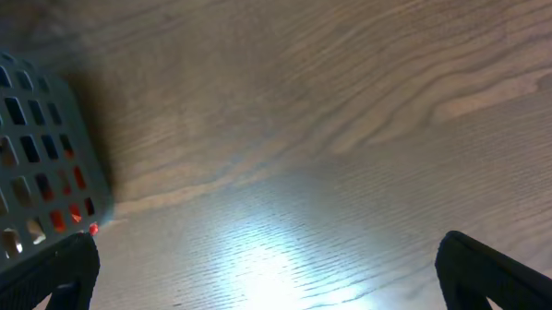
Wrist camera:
Measured in 3D, the distance from the spot at 37,282 to the spot at 267,194 is twenty-eight centimetres.
Measured in 3D, the distance from the spot at 14,28 to the spot at 409,38 is forty-seven centimetres.
Measured in 3D, the distance from the spot at 218,252 to the spot at 551,37 is forty-one centimetres.
